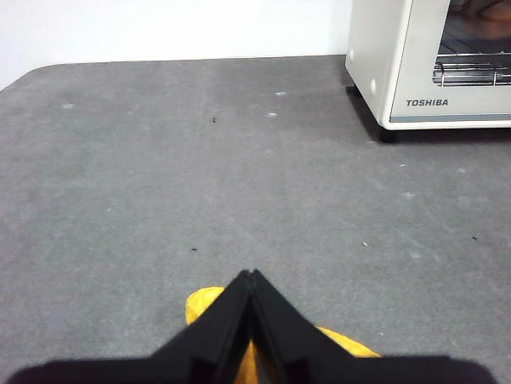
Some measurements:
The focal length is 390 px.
gripper pushed 200 millimetres where it points... still short of the oven at pixel (380, 59)? (Y/N) Y
you need to point at the oven at pixel (380, 59) - up or down in your camera picture? up
What's the left-right separation from the fingertips to the oven at pixel (380, 59) (millimetres)? Roughly is fine. Spell it out. one hundred thirty-four millimetres to the right
